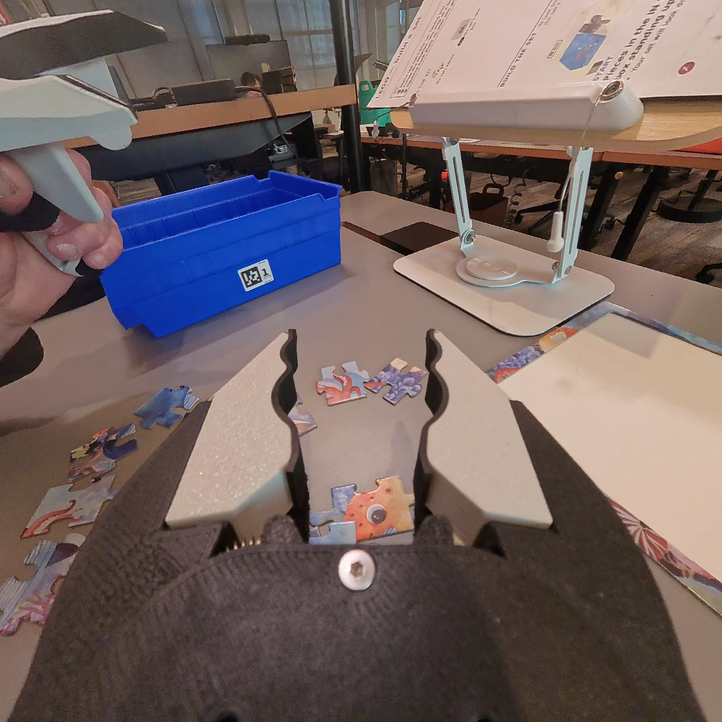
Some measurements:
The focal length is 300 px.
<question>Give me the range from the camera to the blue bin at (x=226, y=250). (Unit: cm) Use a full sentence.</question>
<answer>The distance from the camera to the blue bin at (x=226, y=250) is 34.3 cm.</answer>
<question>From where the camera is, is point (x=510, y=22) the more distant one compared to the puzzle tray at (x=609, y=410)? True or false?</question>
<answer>True.</answer>
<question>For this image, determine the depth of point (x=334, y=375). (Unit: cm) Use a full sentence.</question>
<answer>Measured from the camera, point (x=334, y=375) is 28.0 cm away.</answer>
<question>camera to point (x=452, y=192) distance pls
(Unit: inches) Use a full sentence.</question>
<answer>The camera is separated from point (x=452, y=192) by 14.7 in.</answer>
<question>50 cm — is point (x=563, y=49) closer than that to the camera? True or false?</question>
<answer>True.</answer>
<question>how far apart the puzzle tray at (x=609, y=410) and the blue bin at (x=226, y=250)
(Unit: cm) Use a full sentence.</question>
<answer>distance from the puzzle tray at (x=609, y=410) to the blue bin at (x=226, y=250) is roughly 39.1 cm</answer>
